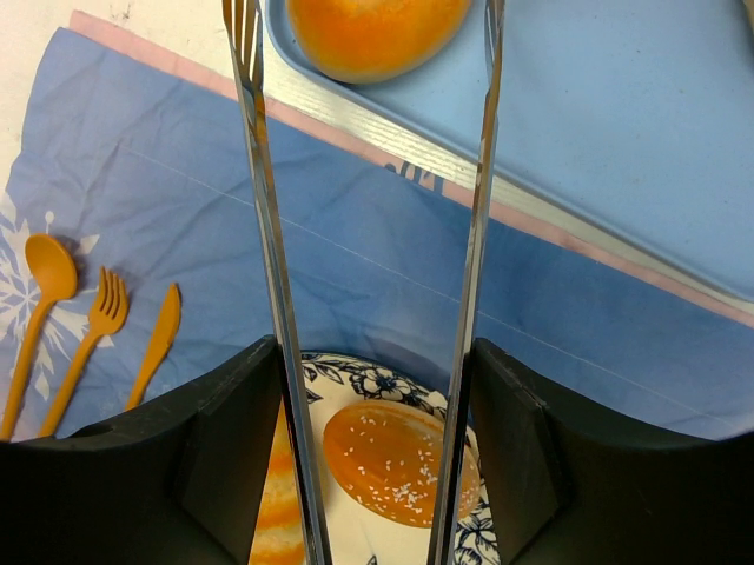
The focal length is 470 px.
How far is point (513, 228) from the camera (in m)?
0.238
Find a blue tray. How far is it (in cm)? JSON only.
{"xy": [627, 102], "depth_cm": 22.1}
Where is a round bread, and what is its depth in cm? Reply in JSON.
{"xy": [362, 41], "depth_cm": 20.8}
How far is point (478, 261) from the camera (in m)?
0.243
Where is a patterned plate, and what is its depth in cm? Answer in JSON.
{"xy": [338, 379], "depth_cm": 25.8}
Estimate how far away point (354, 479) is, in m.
0.222
